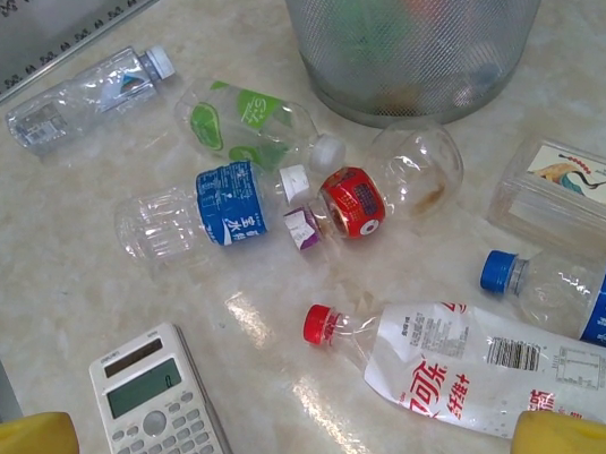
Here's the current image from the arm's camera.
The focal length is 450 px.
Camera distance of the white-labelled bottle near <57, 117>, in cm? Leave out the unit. 45.7
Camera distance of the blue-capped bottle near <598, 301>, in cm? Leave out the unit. 27.0
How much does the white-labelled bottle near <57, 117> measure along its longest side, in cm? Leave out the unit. 18.0
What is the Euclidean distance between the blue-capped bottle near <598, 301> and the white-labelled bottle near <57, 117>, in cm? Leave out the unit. 50.2
